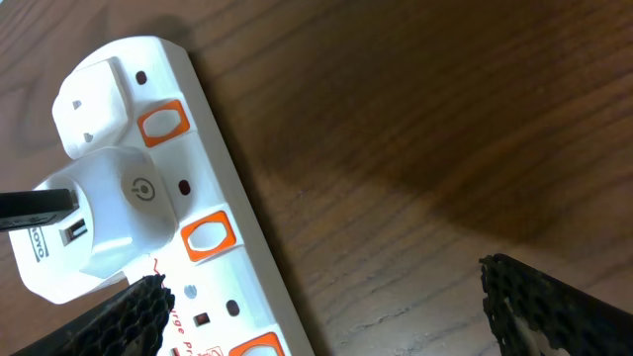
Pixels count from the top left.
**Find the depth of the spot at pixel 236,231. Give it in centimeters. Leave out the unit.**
13.7

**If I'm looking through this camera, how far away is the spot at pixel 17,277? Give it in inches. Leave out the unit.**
8.8

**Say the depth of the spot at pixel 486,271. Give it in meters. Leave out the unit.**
0.090

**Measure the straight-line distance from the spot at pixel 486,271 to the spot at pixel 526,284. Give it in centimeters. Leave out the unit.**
1.6

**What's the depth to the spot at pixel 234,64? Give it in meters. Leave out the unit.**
0.156

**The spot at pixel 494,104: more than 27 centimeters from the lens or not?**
Nope

